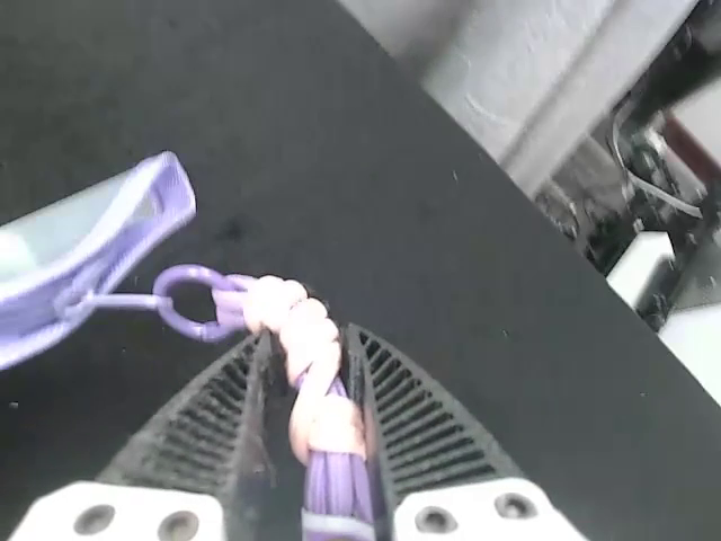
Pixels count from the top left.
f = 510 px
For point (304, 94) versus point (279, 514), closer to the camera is point (279, 514).
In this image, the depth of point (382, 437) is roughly 3.7 inches.
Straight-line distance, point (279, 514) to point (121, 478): 7.8 inches.
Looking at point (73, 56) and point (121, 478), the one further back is point (73, 56).
